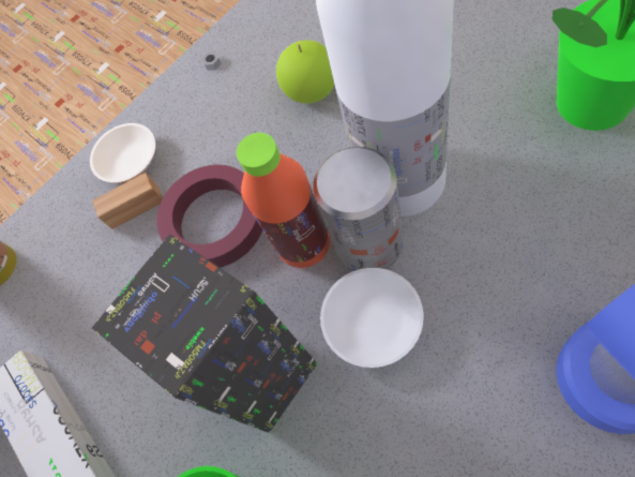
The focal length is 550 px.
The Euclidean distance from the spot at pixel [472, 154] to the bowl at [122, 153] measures 0.39 m.
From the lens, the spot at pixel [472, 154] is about 0.55 m away.
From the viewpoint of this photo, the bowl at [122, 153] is 0.63 m away.
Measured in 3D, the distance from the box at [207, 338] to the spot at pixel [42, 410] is 0.27 m.
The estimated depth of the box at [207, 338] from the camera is 0.31 m.
